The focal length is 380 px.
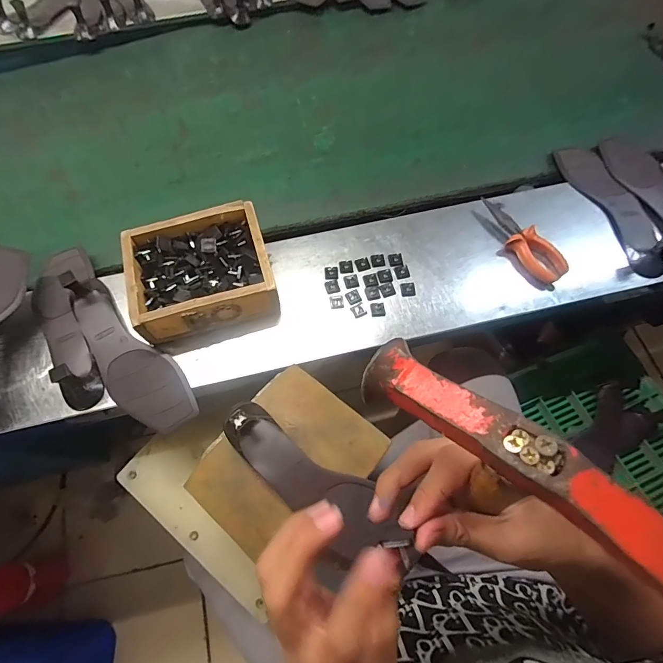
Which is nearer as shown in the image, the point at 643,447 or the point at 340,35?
the point at 643,447

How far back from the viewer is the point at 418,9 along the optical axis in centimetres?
81.0

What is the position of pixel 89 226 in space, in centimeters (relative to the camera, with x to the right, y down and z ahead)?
(-38.1, -16.5, 58.4)

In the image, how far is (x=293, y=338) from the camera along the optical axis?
529mm

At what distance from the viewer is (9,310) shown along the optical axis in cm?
45.6

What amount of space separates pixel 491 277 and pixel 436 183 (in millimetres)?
197

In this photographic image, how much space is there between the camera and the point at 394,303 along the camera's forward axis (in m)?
0.532

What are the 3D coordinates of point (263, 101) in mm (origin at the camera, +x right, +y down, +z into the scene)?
(-127, -424, 708)

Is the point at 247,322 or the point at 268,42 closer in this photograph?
the point at 247,322

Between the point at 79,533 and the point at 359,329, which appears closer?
the point at 359,329

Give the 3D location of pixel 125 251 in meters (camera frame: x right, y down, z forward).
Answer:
(-0.269, -0.104, 0.485)

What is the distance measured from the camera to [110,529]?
3.695 ft

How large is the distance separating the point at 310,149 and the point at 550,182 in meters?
0.402

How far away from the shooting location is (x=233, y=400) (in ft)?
1.938

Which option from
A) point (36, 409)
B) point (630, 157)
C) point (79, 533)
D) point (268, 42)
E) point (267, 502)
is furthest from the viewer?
point (79, 533)

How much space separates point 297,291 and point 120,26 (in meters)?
0.697

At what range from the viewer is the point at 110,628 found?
1.032 m

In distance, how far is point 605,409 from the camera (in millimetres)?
708

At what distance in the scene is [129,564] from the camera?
3.676 feet

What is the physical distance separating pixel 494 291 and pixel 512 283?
30 millimetres

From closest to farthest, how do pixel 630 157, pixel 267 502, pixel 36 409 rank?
pixel 267 502
pixel 36 409
pixel 630 157

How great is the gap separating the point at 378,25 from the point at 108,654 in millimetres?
1691

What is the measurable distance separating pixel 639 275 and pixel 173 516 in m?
0.741
